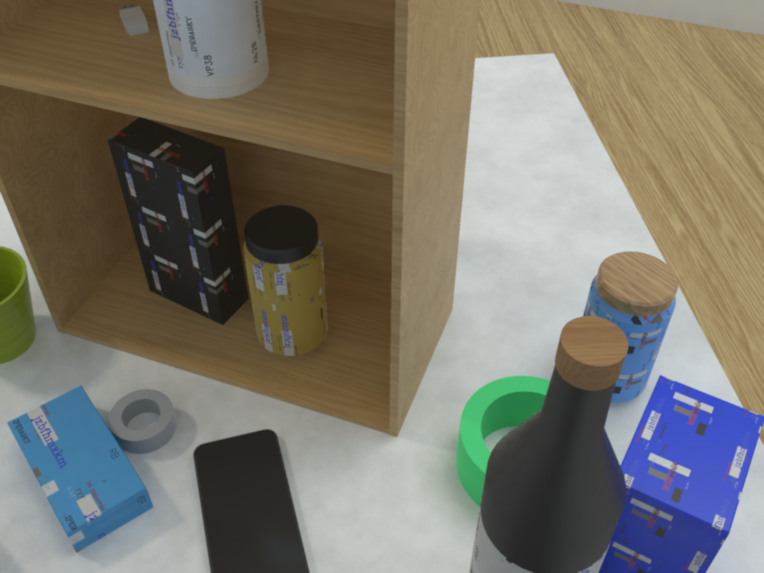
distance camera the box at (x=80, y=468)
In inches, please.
Roughly 25.1 inches
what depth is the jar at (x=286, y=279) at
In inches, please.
Roughly 26.5 inches
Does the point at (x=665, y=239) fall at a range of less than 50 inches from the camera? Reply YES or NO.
NO
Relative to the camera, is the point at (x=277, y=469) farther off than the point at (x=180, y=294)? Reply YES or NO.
NO
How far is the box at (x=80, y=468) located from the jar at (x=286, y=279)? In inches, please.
Roughly 8.5 inches
